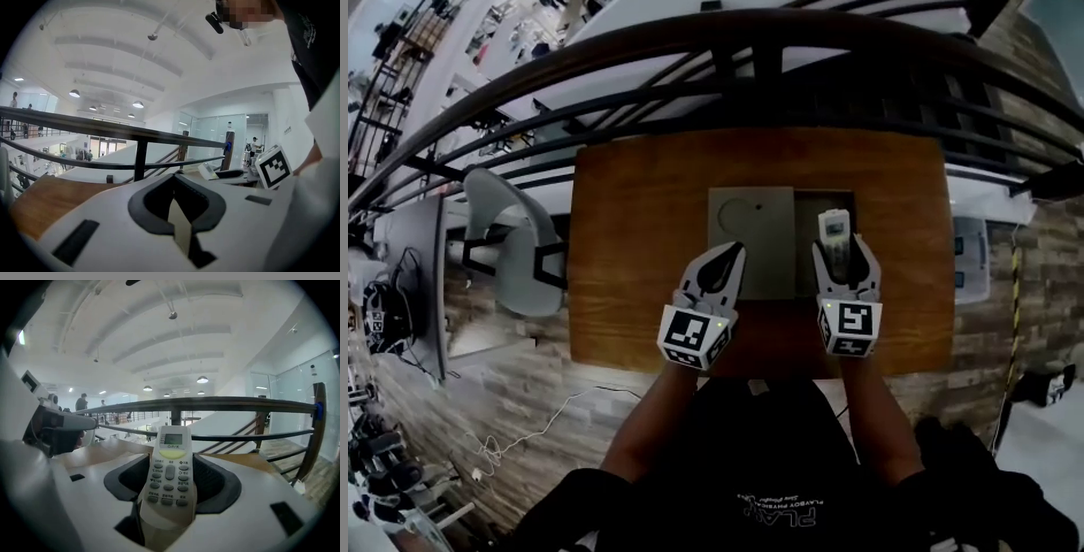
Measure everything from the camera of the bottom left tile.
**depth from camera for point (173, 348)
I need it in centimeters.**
Estimated at 299.0 centimeters.

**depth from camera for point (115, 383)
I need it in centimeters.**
Estimated at 445.2 centimeters.

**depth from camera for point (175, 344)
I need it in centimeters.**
Estimated at 271.2 centimeters.

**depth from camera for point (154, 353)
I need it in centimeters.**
Estimated at 325.1 centimeters.

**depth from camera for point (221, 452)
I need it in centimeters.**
Estimated at 164.7 centimeters.

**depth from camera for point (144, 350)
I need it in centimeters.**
Estimated at 296.9 centimeters.

